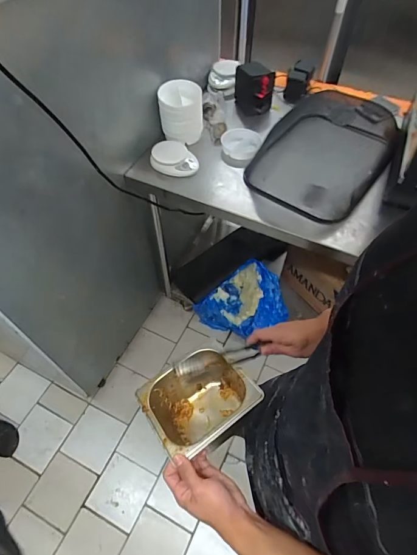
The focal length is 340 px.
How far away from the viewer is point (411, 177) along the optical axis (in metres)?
0.82

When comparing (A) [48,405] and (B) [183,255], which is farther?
(B) [183,255]

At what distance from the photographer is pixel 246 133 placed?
3.509ft

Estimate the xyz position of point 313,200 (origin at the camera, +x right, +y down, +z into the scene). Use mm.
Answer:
(300, -220, 976)

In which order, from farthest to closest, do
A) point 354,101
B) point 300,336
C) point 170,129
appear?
1. point 354,101
2. point 170,129
3. point 300,336

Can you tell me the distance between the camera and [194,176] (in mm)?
997

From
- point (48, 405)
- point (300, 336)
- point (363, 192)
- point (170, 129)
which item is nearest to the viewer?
point (300, 336)

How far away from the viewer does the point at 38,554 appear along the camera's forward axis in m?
1.16

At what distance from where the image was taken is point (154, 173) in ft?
3.37

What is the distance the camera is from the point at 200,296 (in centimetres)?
148.6

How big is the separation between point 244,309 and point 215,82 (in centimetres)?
87.4

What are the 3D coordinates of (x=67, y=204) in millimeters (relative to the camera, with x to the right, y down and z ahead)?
(-361, -186, 880)

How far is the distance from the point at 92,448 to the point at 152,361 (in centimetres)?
40.4

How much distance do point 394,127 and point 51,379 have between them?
157.9 centimetres

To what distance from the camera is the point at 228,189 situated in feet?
3.21

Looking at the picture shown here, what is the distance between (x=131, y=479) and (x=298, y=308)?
3.071ft

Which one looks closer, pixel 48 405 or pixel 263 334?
pixel 263 334

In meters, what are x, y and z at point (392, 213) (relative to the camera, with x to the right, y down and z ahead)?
(0.481, -0.167, 0.895)

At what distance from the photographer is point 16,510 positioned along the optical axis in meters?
1.22

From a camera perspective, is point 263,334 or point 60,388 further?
point 60,388

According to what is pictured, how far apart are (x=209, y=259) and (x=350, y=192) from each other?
2.478 feet

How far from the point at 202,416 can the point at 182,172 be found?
2.180 feet

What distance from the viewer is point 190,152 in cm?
102.7
